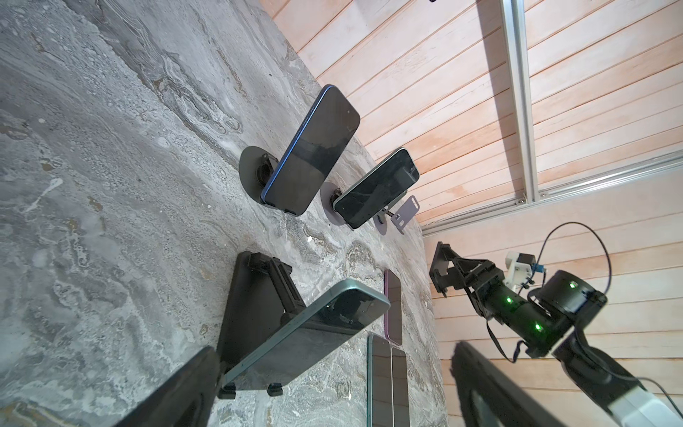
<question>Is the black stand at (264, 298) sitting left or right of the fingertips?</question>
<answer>Easy: left.</answer>
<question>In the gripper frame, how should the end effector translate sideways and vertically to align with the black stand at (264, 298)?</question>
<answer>Go 3.1in left and 4.3in down.</answer>
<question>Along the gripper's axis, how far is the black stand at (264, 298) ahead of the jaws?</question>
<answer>About 5.5in.</answer>
